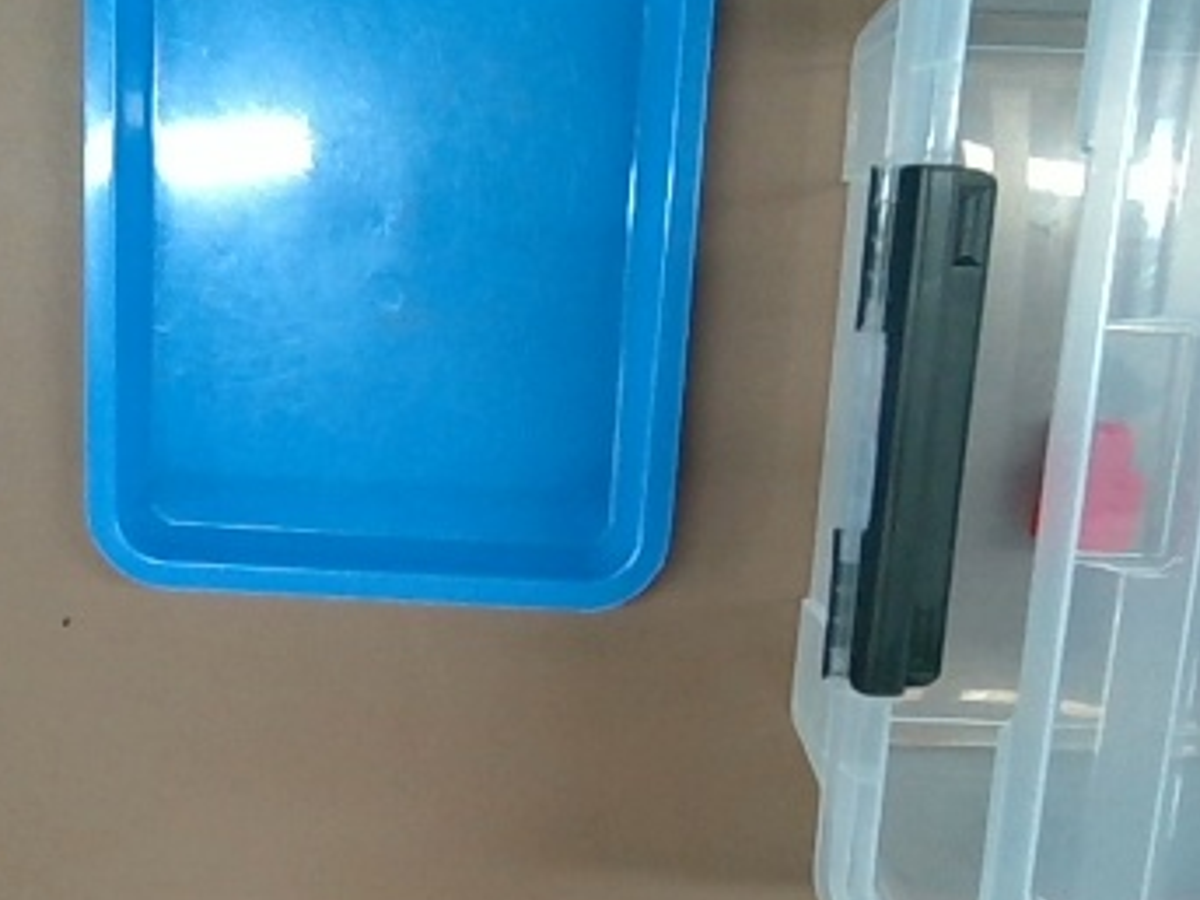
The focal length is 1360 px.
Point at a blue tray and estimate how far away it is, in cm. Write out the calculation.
Location: (404, 40)
Endpoints: (85, 194), (693, 215)
Size in pixels = √((693 − 85)² + (215 − 194)²) = 608 px
Real size ≈ 26.2 cm
Distance from the camera = focal length × real size / size in pixels = 1360 × 26.2 / 608 = 58.6 cm
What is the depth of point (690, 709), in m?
0.653
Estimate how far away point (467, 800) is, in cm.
66.6
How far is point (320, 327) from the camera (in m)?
0.618
